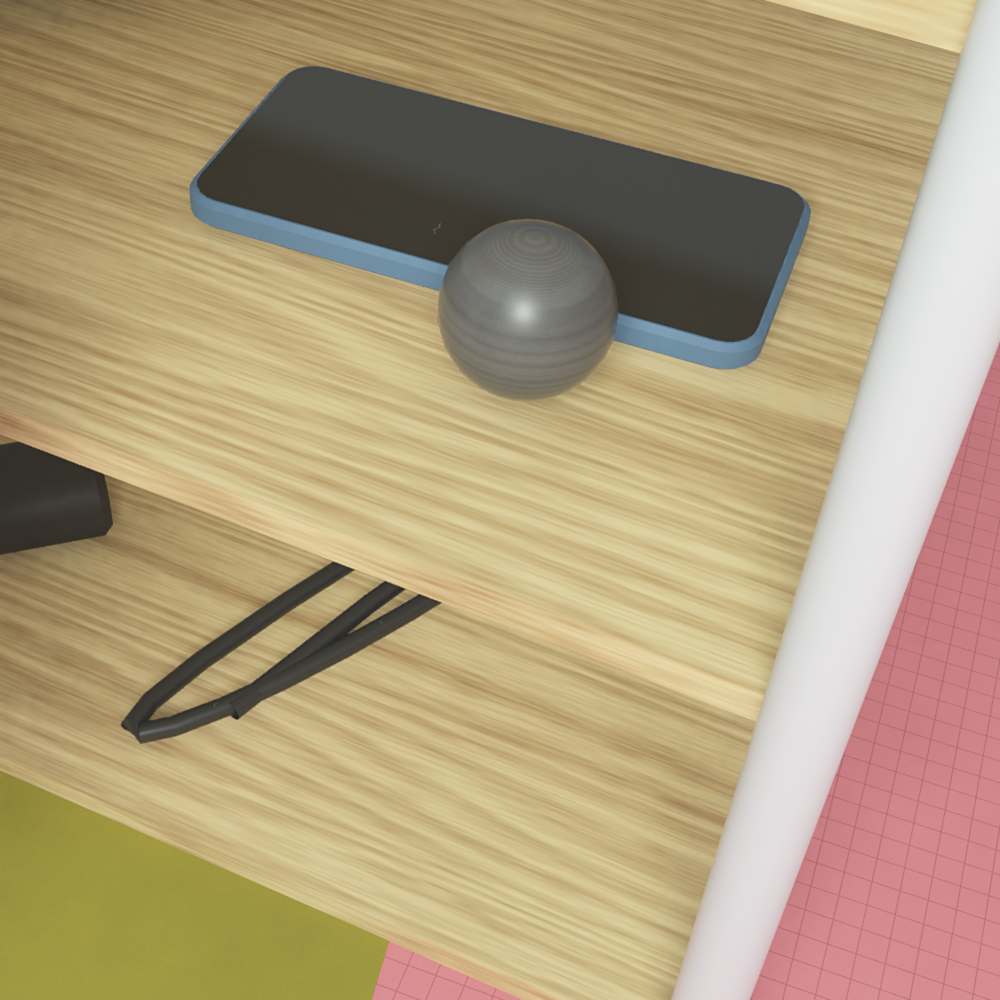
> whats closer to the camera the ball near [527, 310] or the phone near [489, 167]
ball
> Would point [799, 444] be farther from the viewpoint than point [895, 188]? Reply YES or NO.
NO
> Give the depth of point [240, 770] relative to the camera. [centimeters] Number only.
46.6
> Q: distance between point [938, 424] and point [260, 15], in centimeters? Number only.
29.7
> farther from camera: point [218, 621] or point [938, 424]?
point [218, 621]
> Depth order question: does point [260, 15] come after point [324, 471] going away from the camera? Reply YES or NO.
YES
